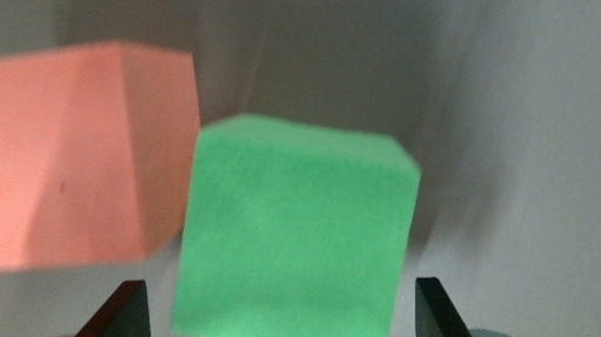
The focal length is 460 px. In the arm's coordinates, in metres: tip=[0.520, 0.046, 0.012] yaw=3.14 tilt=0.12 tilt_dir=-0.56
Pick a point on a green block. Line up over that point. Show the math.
Green block: at (293, 242)
Spot straight below the gripper: (283, 287)
Offset right in the picture ≈ 0.010 m
Offset up in the picture ≈ 0.030 m
Picture right, in the arm's axes = (cos(yaw), sin(yaw)) = (cos(3.14), sin(3.14)) = (-1.000, 0.002)
Picture up, in the arm's axes = (-sin(yaw), cos(yaw)) = (-0.002, -1.000)
Move = offset right × picture right + offset up × picture up = 0.010 × (-1.000, 0.002) + 0.030 × (-0.002, -1.000) = (-0.010, -0.030) m
Goal = tip + move = (0.520, 0.046) + (-0.010, -0.030) = (0.510, 0.016) m
Length of the move = √((-0.010)² + (-0.030)²) = 0.032 m
Lined up to begin with (within 0.02 m)? 0.032 ≥ 0.02, so no
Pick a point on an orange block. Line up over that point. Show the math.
Orange block: at (64, 174)
Spot straight below the gripper: (283, 287)
Offset right in the picture ≈ -0.054 m
Offset up in the picture ≈ 0.048 m
Picture right, in the arm's axes = (cos(yaw), sin(yaw)) = (cos(3.14), sin(3.14)) = (-1.000, 0.002)
Picture up, in the arm's axes = (-sin(yaw), cos(yaw)) = (-0.002, -1.000)
Move = offset right × picture right + offset up × picture up = -0.054 × (-1.000, 0.002) + 0.048 × (-0.002, -1.000) = (0.054, -0.048) m
Goal = tip + move = (0.520, 0.046) + (0.054, -0.048) = (0.574, -0.002) m
Length of the move = √(0.054² + (-0.048)²) = 0.072 m
Lined up to begin with (within 0.02 m)? 0.072 ≥ 0.02, so no
